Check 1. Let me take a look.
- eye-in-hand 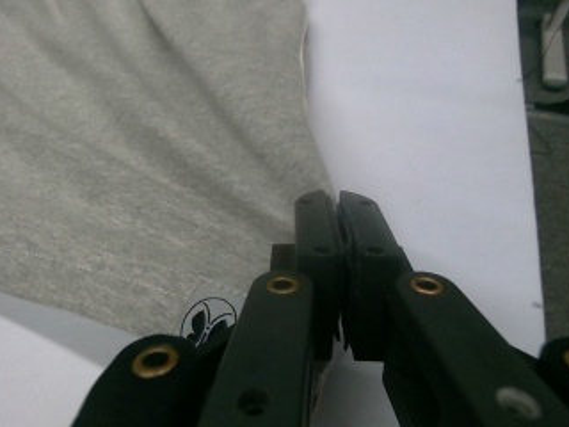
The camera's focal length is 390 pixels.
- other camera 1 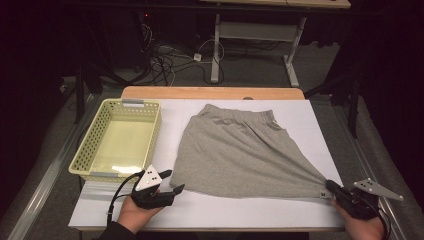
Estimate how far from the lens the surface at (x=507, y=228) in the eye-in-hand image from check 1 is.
about 13.9 centimetres
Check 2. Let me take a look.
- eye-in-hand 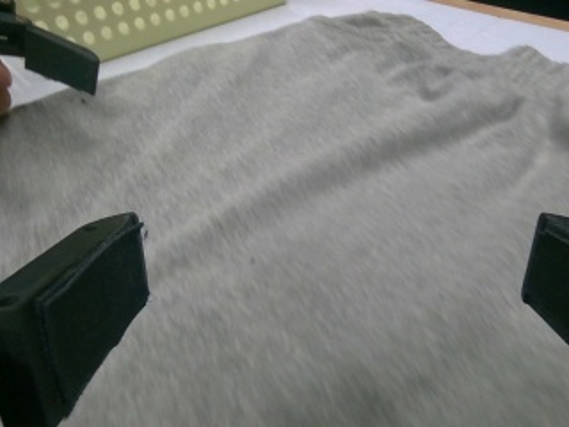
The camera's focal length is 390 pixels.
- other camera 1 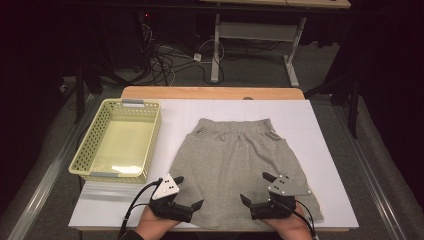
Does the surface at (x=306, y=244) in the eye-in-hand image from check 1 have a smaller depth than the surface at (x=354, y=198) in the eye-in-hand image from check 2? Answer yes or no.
yes
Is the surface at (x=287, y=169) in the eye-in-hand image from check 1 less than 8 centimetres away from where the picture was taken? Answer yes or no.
no
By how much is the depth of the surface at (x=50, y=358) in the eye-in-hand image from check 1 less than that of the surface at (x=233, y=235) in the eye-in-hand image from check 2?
5.7 centimetres
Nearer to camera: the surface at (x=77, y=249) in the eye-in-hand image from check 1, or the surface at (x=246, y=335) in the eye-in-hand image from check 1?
the surface at (x=246, y=335) in the eye-in-hand image from check 1
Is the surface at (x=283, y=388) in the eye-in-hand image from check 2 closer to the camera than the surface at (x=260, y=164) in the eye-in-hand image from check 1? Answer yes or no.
yes
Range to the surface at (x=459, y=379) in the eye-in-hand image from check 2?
about 13.1 centimetres
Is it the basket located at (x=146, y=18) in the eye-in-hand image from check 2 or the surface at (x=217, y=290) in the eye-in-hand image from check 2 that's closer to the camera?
the surface at (x=217, y=290) in the eye-in-hand image from check 2
